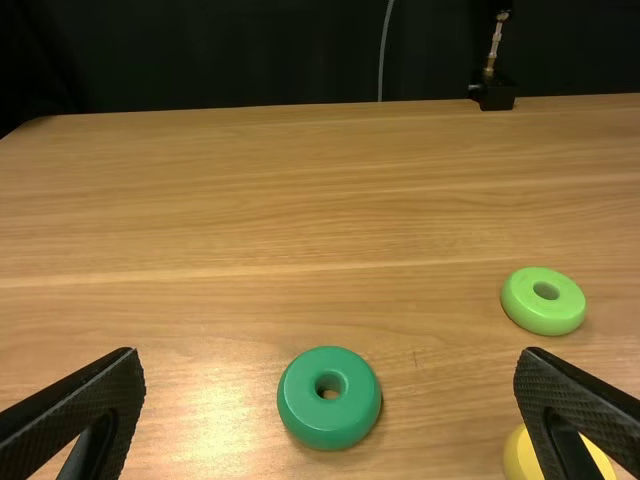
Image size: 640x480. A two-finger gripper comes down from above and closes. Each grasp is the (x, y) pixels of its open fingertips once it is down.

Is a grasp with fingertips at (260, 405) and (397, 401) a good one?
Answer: Yes

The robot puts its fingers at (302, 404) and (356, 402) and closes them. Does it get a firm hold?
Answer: No

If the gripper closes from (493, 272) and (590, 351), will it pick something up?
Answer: Yes

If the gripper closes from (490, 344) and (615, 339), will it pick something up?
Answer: No

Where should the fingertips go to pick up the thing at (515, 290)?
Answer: [[487, 283], [597, 333]]

